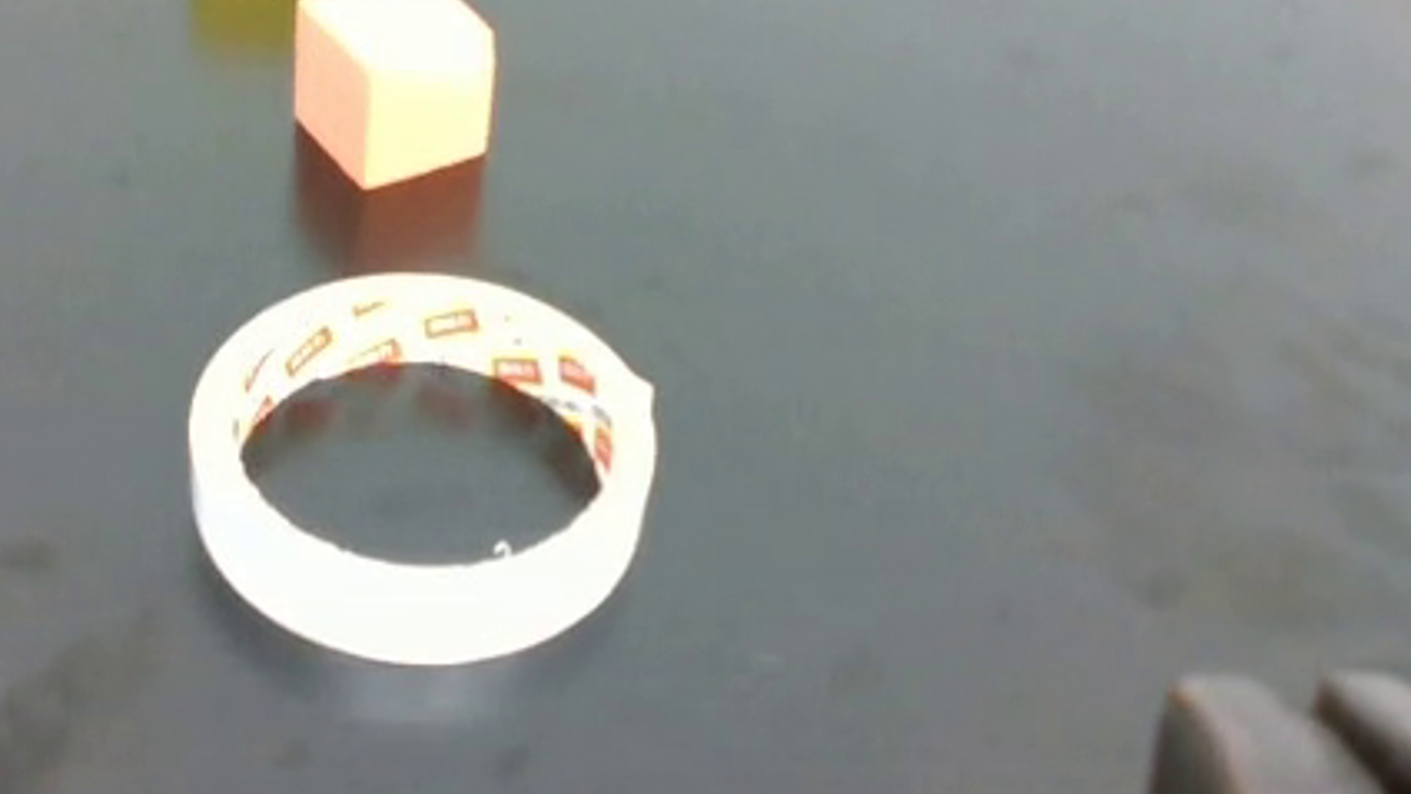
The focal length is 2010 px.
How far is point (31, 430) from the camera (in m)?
0.417
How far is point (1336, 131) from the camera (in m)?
0.554
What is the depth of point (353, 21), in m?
0.480
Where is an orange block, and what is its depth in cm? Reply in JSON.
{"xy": [396, 61], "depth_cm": 47.1}
